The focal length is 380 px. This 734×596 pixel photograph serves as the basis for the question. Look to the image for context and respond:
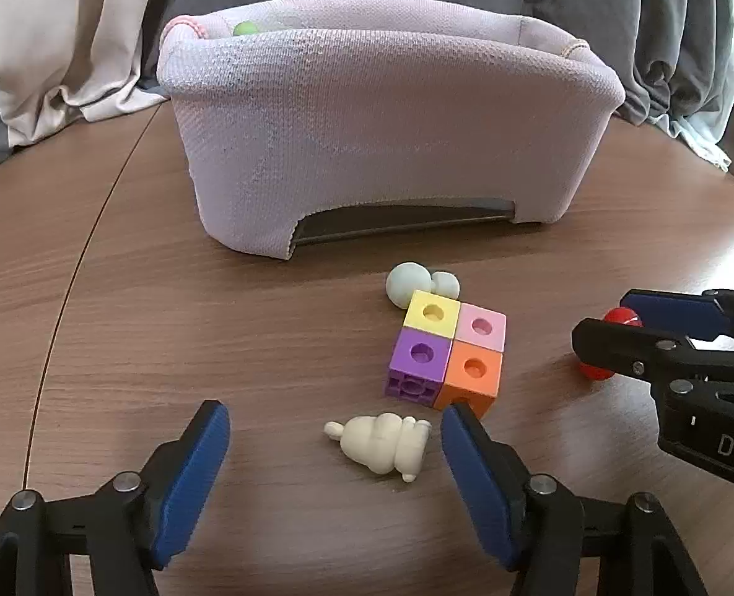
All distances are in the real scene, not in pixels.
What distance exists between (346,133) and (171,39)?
3.32 inches

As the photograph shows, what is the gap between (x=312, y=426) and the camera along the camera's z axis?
0.429 feet

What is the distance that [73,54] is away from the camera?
28.2 centimetres

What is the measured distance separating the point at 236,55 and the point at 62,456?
16.5 cm

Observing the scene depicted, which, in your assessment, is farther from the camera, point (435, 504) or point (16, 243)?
point (16, 243)

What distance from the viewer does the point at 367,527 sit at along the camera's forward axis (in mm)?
108

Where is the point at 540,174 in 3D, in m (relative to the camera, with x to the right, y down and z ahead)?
(0.092, -0.065, 0.179)

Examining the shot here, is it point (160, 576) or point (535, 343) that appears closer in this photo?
point (160, 576)

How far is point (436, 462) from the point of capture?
4.90 inches

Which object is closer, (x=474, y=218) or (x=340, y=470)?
(x=340, y=470)

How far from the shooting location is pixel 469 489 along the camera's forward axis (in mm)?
86

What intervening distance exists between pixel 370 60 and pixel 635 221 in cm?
25.3

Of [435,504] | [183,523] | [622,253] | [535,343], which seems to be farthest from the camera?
[622,253]

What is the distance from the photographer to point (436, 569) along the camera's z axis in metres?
0.10

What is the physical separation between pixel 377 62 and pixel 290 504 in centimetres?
15.0

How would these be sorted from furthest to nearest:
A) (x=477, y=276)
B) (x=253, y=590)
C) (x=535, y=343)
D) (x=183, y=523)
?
1. (x=477, y=276)
2. (x=535, y=343)
3. (x=253, y=590)
4. (x=183, y=523)

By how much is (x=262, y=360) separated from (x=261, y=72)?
4.25 inches

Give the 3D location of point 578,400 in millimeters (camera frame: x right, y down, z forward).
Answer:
(92, 43, 142)

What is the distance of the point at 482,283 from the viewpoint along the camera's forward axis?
0.18m

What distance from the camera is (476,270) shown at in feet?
0.63

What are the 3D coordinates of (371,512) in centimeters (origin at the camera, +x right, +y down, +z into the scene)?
(0.3, 7.0, 11.1)

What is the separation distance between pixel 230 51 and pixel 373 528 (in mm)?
163

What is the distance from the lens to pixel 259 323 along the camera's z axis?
0.16m
